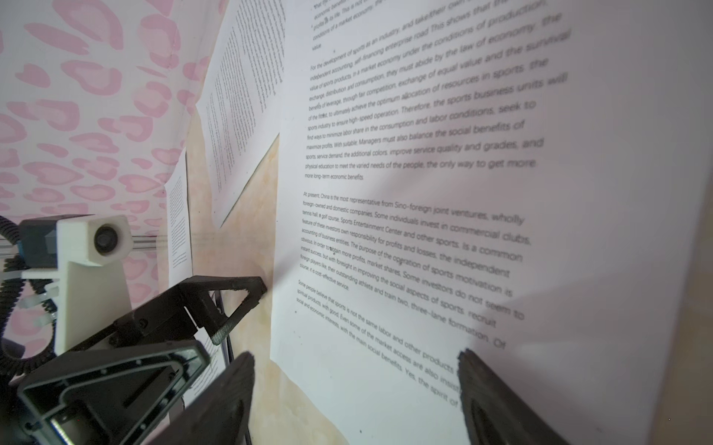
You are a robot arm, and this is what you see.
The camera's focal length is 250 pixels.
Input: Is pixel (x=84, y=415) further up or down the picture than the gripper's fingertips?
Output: Down.
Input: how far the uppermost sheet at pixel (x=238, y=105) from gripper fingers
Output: 28.6 centimetres.
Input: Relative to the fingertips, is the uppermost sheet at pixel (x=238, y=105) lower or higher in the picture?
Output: Higher.
